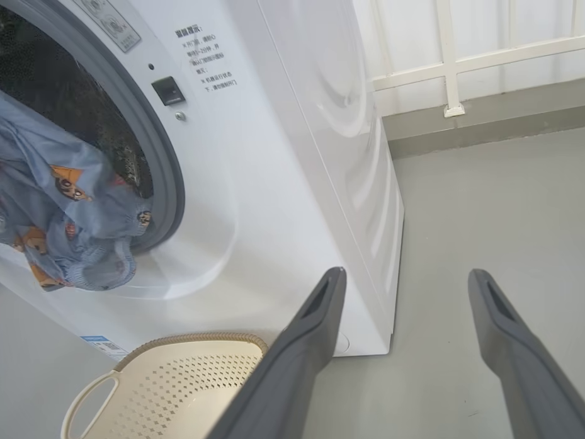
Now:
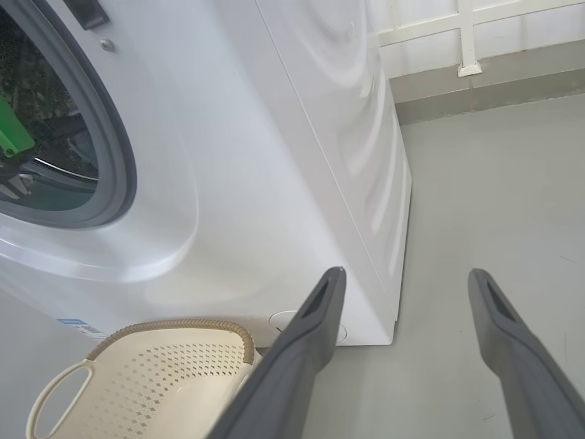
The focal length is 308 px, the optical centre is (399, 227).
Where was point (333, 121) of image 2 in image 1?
[341, 165]
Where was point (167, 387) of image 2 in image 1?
[181, 398]
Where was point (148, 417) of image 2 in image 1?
[164, 426]
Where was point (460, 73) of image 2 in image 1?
[446, 114]
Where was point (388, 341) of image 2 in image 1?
[386, 351]
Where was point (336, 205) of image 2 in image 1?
[343, 231]
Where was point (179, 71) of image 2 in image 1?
[236, 136]
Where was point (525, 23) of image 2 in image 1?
[503, 70]
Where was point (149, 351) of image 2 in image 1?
[169, 364]
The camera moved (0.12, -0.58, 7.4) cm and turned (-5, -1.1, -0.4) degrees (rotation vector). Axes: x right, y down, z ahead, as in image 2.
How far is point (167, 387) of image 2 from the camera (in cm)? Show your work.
Same point in image 1: (181, 398)
Lens distortion: too large to triangulate
Depth by eye: about 47.1 cm
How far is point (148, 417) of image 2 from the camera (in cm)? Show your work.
Same point in image 1: (164, 426)
Lens distortion: too large to triangulate
Depth by eye: about 44.7 cm
